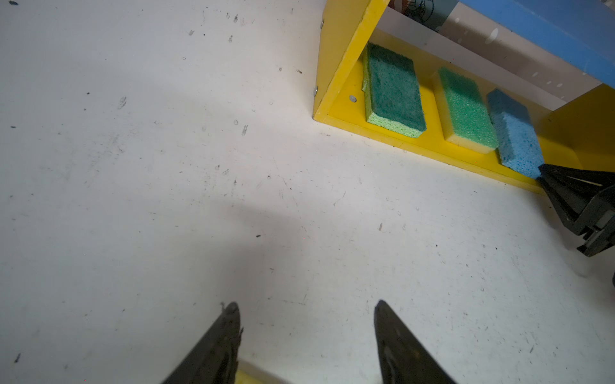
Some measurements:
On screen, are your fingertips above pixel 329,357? Yes.
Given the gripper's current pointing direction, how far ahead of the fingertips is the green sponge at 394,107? About 19.0 centimeters.
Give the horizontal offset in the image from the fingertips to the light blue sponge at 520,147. Right: 30.1 centimeters.
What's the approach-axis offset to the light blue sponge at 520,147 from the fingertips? About 23.2 centimeters.
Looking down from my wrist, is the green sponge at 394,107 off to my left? No.
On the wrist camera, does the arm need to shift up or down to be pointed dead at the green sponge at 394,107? Up.
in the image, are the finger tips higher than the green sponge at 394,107 No.
